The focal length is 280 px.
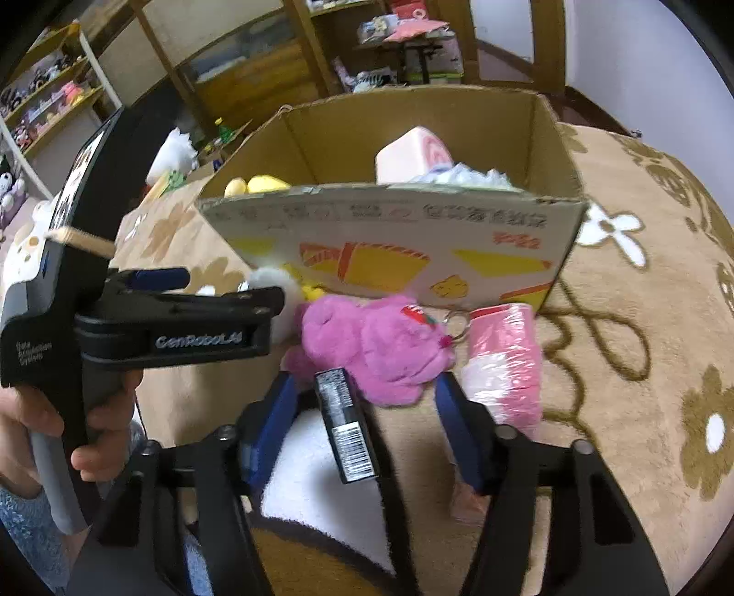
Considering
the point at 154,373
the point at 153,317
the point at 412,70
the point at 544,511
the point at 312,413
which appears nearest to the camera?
the point at 153,317

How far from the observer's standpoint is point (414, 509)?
13.9cm

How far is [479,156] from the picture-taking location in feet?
0.709

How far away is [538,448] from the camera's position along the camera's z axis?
0.222 feet

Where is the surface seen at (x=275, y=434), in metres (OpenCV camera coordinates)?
(-0.031, 0.045, 0.086)

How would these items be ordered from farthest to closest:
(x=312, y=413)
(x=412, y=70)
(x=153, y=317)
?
(x=412, y=70) → (x=312, y=413) → (x=153, y=317)

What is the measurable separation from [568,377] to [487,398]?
2.61 inches

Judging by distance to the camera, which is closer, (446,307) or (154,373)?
(446,307)

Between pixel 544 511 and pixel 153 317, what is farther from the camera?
pixel 544 511

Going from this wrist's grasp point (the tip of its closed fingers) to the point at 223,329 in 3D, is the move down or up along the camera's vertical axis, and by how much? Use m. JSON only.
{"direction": "up", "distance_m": 0.027}

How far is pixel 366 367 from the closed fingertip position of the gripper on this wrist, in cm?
3.5

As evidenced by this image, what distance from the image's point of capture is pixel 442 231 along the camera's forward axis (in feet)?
0.430

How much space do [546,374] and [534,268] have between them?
74 millimetres

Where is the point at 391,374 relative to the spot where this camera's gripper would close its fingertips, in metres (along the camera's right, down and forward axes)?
(0.013, 0.003, 0.027)

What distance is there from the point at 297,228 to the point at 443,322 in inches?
4.59

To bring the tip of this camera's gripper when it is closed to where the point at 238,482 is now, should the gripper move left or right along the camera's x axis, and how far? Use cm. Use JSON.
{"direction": "left", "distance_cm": 3.7}

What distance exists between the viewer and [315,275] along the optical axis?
0.213m

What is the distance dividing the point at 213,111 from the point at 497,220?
65.17 inches

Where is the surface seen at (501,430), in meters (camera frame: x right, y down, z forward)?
(0.041, 0.039, 0.074)

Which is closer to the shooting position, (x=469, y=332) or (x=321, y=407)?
(x=321, y=407)

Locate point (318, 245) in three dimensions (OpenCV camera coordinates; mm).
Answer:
(-30, -37, 175)

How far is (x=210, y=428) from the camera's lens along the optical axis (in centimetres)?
19.8

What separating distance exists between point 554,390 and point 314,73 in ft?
4.513

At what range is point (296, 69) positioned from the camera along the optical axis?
947 millimetres

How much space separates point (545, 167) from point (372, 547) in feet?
0.925

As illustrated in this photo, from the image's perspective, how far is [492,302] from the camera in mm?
172

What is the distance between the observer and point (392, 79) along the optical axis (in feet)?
3.447
